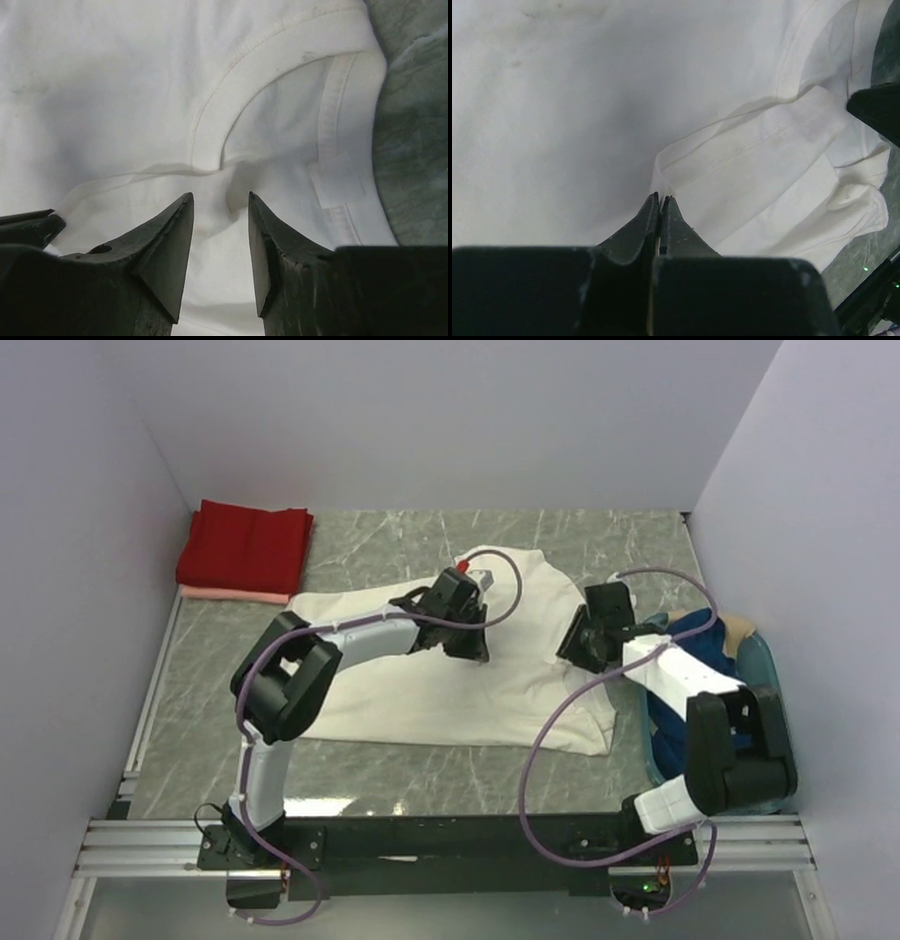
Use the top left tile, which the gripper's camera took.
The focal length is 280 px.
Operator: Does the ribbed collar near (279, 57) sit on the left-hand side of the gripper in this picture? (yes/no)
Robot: no
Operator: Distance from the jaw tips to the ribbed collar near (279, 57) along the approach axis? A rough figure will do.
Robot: approximately 3 in
